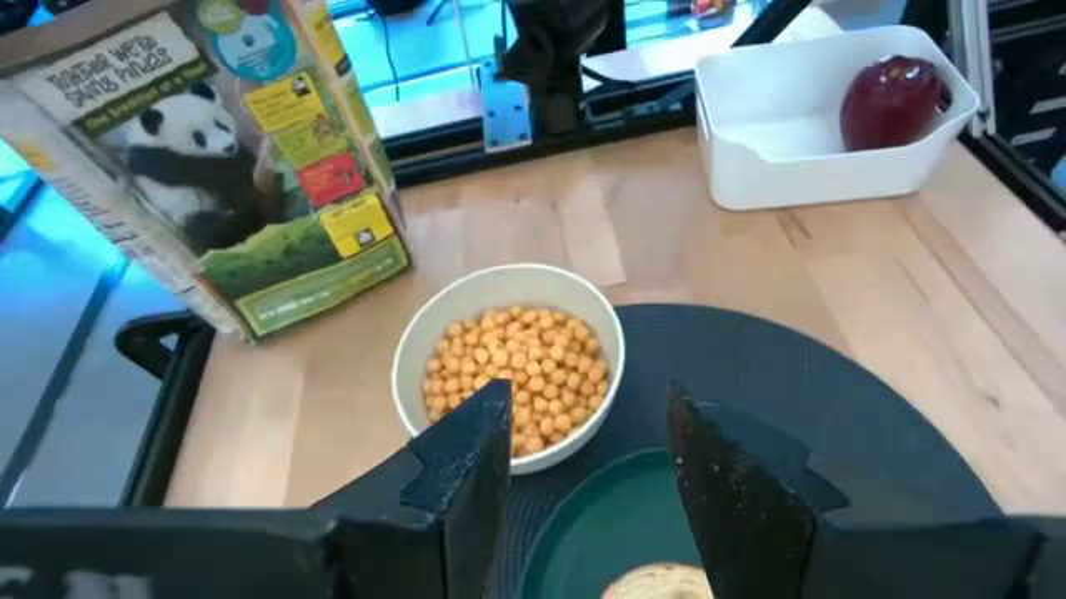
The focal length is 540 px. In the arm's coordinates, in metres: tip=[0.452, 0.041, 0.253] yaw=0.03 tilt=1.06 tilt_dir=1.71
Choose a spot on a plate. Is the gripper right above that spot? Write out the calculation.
Plate: pixel (617, 529)
Spot straight below the gripper: below the image
Gap right in the image ≈ -0.007 m
Gap up in the image ≈ 0.050 m
Image right, in the arm's axes = (cos(yaw), sin(yaw)) = (cos(0.03), sin(0.03)) = (1.000, 0.030)
Image up, in the arm's axes = (-sin(yaw), cos(yaw)) = (-0.030, 1.000)
Move = gap right * image right + gap up * image up = -0.007 * (1.000, 0.030) + 0.050 * (-0.030, 1.000) = (-0.009, 0.050) m
Goal = tip + move = (0.452, 0.041) + (-0.009, 0.050) = (0.443, 0.091) m
Distance to move = sqrt((-0.009)^2 + 0.050^2) = 0.051 m
Lined up (within 0.02 m)? 0.051 >= 0.02, so no
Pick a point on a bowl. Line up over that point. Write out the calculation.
Bowl: pixel (512, 283)
Spot straight below the gripper: below the image
Gap right in the image ≈ -0.067 m
Gap up in the image ≈ 0.214 m
Image right, in the arm's axes = (cos(yaw), sin(yaw)) = (cos(0.03), sin(0.03)) = (1.000, 0.030)
Image up, in the arm's axes = (-sin(yaw), cos(yaw)) = (-0.030, 1.000)
Move = gap right * image right + gap up * image up = -0.067 * (1.000, 0.030) + 0.214 * (-0.030, 1.000) = (-0.073, 0.212) m
Goal = tip + move = (0.452, 0.041) + (-0.073, 0.212) = (0.379, 0.253) m
Distance to move = sqrt((-0.073)^2 + 0.212^2) = 0.224 m
Already lined up (within 0.02 m)? 0.224 >= 0.02, so no
